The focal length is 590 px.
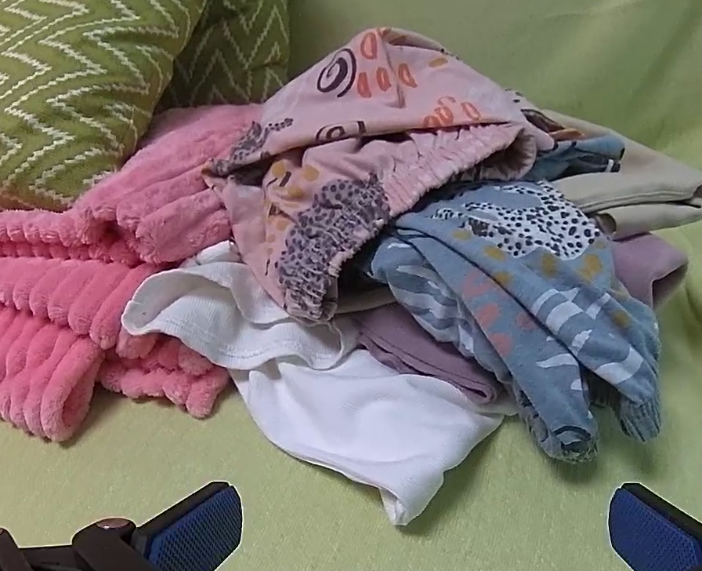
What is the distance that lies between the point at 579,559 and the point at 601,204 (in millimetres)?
177

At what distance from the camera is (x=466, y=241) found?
0.26m

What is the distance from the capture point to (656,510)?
0.10 m

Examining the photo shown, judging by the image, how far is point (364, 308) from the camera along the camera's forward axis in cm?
30.6

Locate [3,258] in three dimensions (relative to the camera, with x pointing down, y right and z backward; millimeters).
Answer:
(-26, -247, -368)

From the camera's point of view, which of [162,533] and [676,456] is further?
[676,456]

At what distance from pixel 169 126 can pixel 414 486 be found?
1.149 feet

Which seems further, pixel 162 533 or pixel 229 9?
pixel 229 9

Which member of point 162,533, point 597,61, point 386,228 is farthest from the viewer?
point 597,61

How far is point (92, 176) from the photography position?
14.16 inches

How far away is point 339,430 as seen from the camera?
27.7cm

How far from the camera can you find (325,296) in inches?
11.64

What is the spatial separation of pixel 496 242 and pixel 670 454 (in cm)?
14.2

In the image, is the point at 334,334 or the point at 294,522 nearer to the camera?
the point at 294,522

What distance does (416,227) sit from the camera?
27.7 cm

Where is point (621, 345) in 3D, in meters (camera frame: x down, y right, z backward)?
(0.022, 0.108, -0.219)

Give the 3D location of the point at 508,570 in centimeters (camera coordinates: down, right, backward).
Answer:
(11.6, 6.3, -21.6)

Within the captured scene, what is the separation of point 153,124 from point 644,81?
46.2cm

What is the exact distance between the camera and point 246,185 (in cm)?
36.2

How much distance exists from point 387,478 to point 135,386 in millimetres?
170

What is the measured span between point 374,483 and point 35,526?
0.594 ft

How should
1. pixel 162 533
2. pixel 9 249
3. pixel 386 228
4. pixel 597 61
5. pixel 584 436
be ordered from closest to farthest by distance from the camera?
1. pixel 162 533
2. pixel 584 436
3. pixel 386 228
4. pixel 9 249
5. pixel 597 61

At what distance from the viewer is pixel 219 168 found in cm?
36.7
